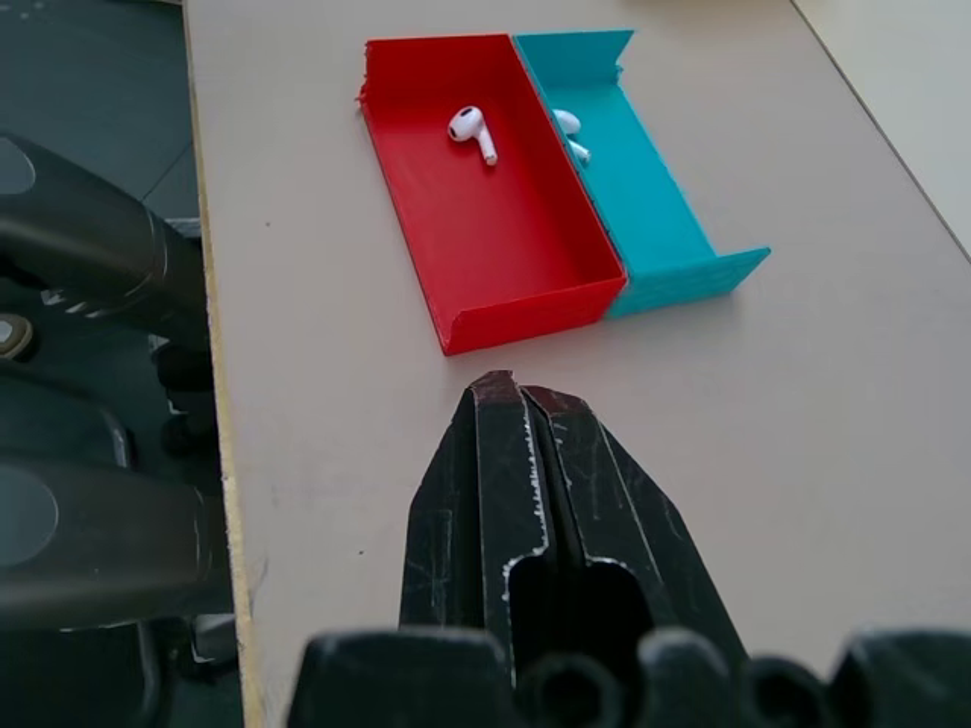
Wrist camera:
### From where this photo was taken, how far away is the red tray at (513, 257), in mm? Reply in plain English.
In camera coordinates, the red tray at (513, 257) has a depth of 268 mm.

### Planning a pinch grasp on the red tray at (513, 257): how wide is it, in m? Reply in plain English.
In reality, the red tray at (513, 257) is 0.082 m wide.

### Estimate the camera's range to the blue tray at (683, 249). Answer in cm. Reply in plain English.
From where the picture was taken, the blue tray at (683, 249) is about 29.1 cm away.

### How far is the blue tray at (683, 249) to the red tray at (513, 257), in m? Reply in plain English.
The vector from the blue tray at (683, 249) to the red tray at (513, 257) has a length of 0.088 m.

